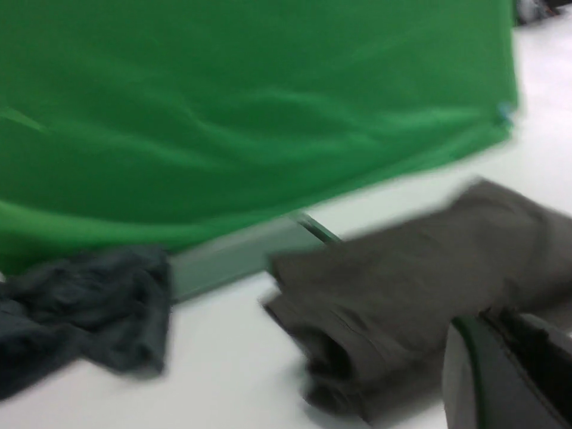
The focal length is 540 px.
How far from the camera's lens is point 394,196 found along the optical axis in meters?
0.760

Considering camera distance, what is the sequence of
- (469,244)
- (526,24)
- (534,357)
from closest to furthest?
(534,357)
(469,244)
(526,24)

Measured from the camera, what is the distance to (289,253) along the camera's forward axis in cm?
63.6

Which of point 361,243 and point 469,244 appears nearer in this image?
point 469,244

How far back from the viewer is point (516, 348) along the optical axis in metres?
0.100

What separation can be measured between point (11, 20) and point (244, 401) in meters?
0.430

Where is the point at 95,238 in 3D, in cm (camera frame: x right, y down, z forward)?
(-22.7, 2.8, 64.2)

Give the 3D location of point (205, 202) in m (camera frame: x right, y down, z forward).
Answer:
(-0.104, -0.015, 0.695)

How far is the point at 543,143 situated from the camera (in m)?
0.856

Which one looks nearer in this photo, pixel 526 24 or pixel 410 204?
pixel 410 204

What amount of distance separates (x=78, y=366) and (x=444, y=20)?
2.113 ft

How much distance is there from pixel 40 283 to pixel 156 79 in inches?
10.14

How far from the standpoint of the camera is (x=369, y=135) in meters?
0.771

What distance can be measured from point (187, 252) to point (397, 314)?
0.332m

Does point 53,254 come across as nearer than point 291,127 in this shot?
Yes

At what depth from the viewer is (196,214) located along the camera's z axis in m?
0.697

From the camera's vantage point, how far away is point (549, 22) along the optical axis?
66.56 inches

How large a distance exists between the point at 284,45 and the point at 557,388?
628 mm

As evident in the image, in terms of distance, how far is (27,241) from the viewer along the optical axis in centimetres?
61.1

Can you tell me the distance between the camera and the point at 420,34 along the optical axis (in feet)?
2.473

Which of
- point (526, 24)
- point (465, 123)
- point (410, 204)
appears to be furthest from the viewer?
point (526, 24)

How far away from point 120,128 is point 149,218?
0.118m

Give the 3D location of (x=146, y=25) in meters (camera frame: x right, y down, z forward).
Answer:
(-0.152, -0.205, 0.591)
